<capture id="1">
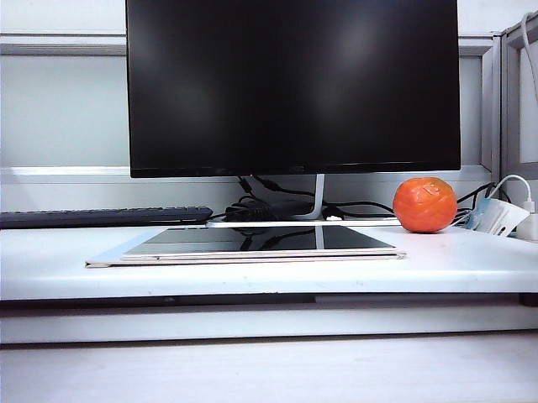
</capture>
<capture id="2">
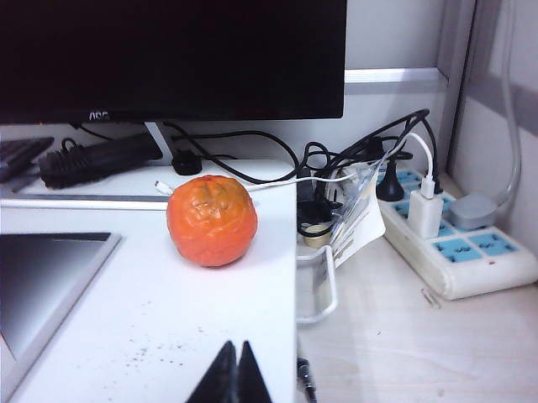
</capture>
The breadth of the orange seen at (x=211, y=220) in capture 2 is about 70 mm.
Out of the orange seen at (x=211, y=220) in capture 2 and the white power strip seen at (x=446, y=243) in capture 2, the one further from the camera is the white power strip.
